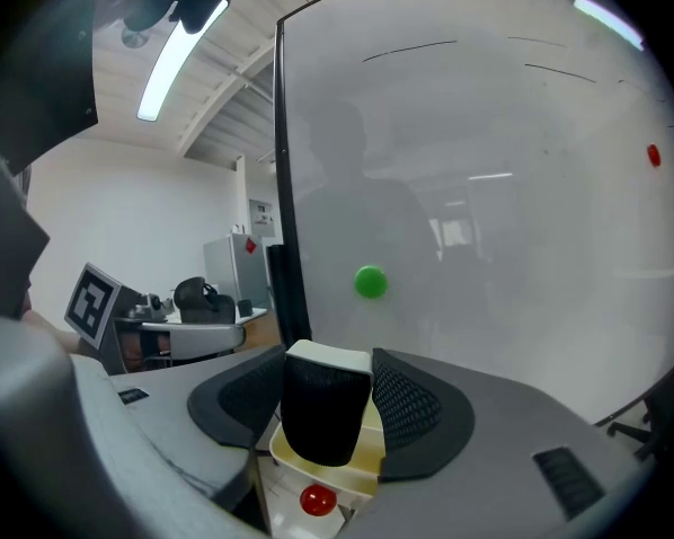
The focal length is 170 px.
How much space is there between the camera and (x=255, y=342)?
0.838m

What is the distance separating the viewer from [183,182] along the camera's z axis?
179.6cm

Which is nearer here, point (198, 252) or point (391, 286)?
point (391, 286)

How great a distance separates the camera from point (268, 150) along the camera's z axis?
2566 mm

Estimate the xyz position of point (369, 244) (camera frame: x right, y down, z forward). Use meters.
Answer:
(0.031, -0.024, 0.162)

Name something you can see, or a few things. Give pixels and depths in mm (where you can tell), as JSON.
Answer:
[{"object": "cream whiteboard box", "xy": [310, 471]}, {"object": "red magnet", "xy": [317, 501]}, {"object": "eraser", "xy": [326, 408], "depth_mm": 86}]

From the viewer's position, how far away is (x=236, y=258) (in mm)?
1986

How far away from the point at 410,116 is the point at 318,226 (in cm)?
15.1

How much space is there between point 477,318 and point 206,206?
3147 mm

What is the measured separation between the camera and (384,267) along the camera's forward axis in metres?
0.159

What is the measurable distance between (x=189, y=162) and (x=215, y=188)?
23.73 inches

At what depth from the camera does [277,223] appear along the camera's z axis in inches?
126.19

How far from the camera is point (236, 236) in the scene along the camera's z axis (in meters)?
1.967

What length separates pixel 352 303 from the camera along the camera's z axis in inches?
6.93

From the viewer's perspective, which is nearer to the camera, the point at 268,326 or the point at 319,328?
the point at 319,328

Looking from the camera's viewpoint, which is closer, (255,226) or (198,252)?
(198,252)

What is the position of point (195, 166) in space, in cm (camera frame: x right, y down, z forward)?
(-222.3, -160.3, 192.0)

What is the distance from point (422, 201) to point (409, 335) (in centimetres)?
12.7
